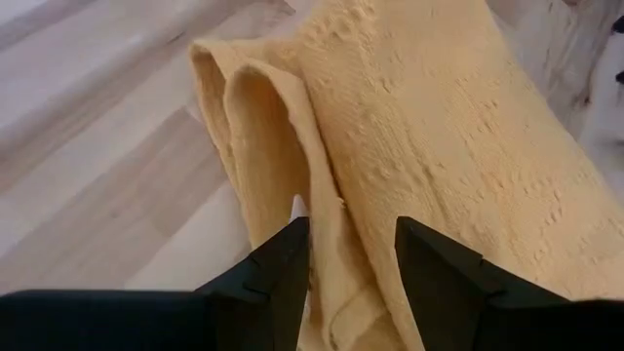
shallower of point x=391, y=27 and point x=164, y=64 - point x=391, y=27
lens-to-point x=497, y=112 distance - 17 centimeters
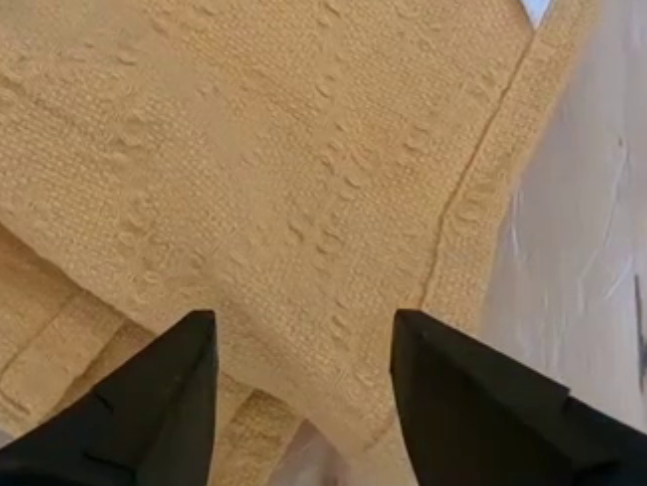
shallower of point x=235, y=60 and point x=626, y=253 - point x=235, y=60
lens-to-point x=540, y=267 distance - 23 centimeters
